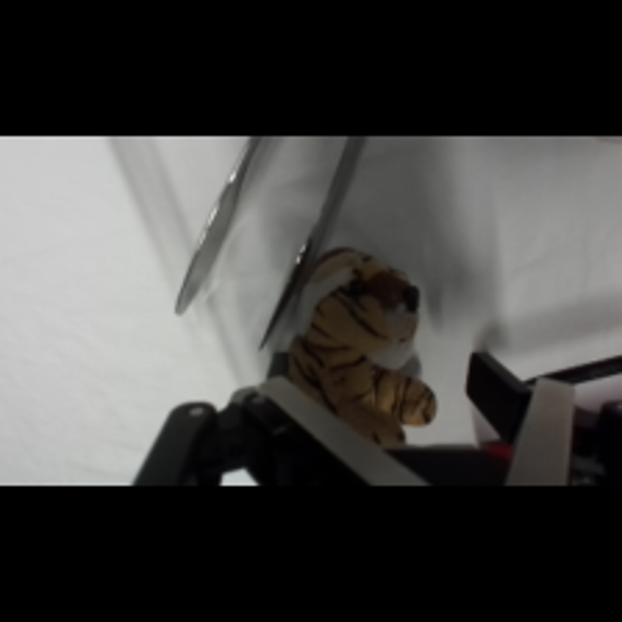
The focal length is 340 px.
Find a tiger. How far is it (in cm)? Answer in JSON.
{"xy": [359, 315], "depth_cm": 15.5}
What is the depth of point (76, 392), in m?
0.25
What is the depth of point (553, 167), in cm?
17.3
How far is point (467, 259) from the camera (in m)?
0.19
